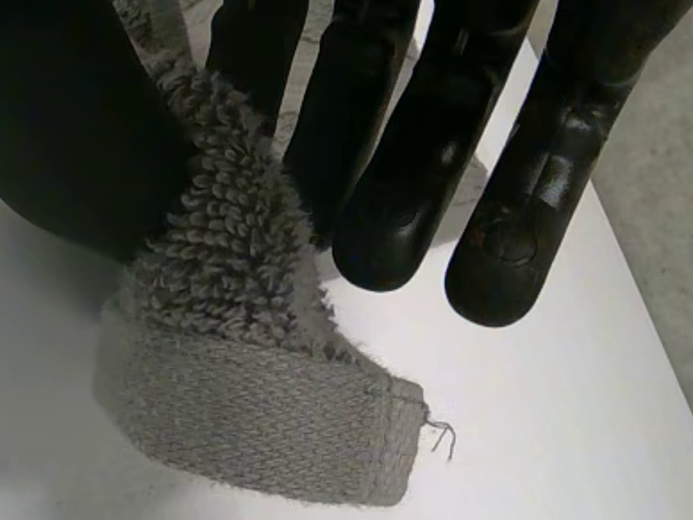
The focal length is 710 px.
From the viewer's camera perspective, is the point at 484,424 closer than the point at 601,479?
Yes

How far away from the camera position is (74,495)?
149mm

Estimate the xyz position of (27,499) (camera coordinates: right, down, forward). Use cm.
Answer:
(-6.7, 5.1, 14.0)

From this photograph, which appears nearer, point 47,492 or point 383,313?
point 47,492

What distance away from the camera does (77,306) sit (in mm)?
170

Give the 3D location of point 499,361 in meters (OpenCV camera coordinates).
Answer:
(0.074, 0.050, 0.351)

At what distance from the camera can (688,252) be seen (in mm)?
630

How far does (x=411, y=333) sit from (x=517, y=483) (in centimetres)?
8.3

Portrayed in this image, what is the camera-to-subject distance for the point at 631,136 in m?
0.659

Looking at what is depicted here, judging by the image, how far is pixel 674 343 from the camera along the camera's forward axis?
0.634 metres

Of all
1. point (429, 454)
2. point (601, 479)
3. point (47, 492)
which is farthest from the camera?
point (601, 479)

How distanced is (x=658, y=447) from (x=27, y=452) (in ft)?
1.517

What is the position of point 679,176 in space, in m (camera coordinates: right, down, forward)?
(0.283, -0.071, 0.635)

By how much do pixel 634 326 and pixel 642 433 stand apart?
0.418ft

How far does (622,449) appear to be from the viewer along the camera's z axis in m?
0.440

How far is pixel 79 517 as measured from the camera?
0.484ft

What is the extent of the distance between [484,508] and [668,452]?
0.300 meters

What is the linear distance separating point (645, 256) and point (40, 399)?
0.599 m

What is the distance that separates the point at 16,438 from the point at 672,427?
52.6 cm

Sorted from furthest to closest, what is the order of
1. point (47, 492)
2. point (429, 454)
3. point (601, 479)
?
point (601, 479) → point (429, 454) → point (47, 492)

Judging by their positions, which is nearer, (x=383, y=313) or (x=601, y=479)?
(x=383, y=313)

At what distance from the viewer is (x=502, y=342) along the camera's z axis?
1.200 feet

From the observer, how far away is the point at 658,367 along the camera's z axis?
59.4 cm
